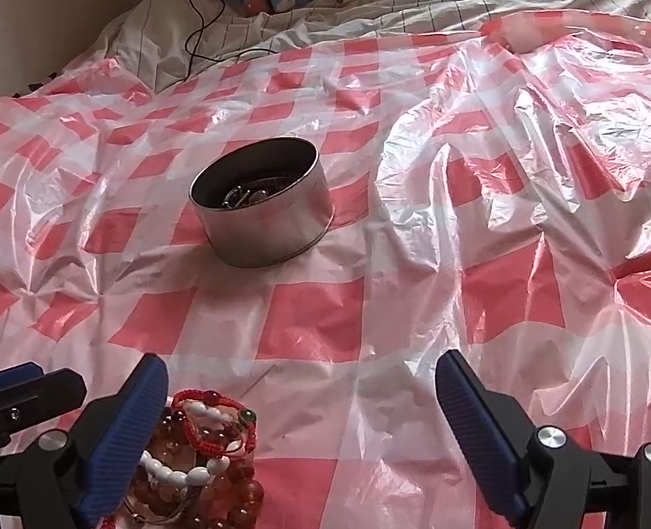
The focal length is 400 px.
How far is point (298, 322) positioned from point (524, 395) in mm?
126

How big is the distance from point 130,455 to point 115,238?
312 mm

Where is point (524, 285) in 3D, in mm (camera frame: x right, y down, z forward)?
(100, 11, 183)

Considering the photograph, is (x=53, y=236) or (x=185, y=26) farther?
(x=185, y=26)

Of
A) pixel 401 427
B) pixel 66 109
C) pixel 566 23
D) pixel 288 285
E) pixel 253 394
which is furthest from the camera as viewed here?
pixel 66 109

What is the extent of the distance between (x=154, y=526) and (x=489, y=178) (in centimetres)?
28.7

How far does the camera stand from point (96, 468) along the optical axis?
65mm

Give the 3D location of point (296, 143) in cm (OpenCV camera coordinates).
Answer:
(-2.2, -9.4, 30.0)

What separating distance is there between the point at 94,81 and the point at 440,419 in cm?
78.2

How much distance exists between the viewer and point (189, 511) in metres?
0.14

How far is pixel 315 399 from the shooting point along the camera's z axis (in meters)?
0.18

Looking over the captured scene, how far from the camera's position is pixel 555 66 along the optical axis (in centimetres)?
39.4

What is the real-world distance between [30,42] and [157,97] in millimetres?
438

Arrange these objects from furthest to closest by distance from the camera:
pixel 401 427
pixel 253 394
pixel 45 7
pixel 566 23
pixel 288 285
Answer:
1. pixel 45 7
2. pixel 566 23
3. pixel 288 285
4. pixel 253 394
5. pixel 401 427

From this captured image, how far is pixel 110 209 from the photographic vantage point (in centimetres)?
37.4

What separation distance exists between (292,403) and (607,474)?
14.6 cm

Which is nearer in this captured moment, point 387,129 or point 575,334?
point 575,334

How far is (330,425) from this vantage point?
169mm

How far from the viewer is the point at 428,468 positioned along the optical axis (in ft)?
0.45

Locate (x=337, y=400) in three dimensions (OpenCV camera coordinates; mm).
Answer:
(6, 63, 178)

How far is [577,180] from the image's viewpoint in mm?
237

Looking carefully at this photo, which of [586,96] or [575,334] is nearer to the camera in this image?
[575,334]

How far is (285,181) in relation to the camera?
0.31 m
